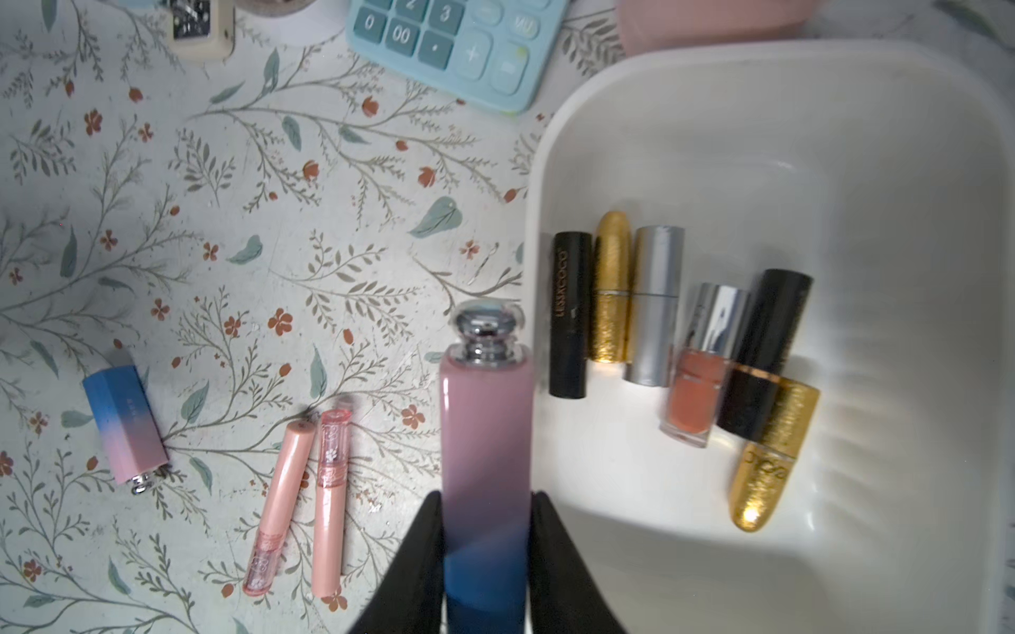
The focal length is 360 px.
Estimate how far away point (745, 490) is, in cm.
18.1
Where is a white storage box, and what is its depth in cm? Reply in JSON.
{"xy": [823, 164], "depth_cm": 17.0}
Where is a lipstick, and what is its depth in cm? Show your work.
Location: (487, 418)
Opposite edges: (441, 466), (530, 466)
Span in pixels = 530 - 441 = 89 px
Physical span: about 1.9 cm
Depth = focal length * physical span / span in pixels = 360 * 1.9 / 89 = 7.7 cm
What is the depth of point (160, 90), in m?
0.239
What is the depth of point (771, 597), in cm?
18.2
